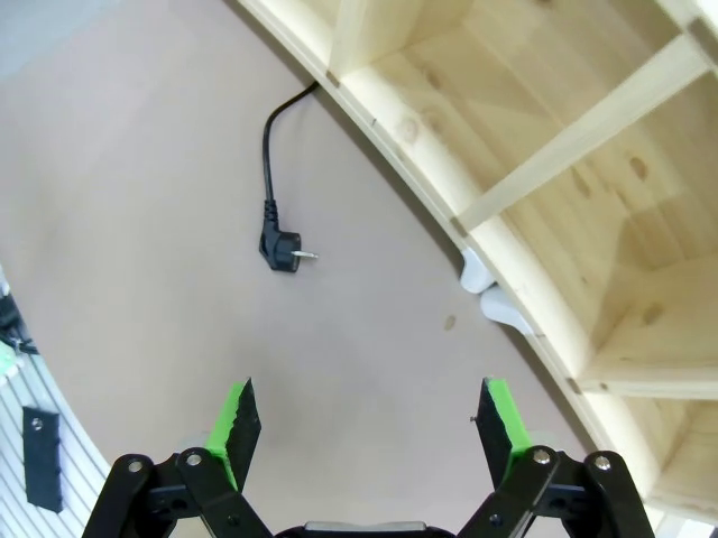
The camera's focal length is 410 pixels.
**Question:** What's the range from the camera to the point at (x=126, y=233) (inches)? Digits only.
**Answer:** 13.9

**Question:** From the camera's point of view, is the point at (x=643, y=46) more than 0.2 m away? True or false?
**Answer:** true

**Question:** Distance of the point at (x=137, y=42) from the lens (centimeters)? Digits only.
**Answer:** 39.3

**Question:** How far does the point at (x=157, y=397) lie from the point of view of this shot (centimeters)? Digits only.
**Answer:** 33.3

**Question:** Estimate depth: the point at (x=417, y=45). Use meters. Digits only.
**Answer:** 0.372

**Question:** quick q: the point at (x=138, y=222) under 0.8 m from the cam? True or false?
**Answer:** true

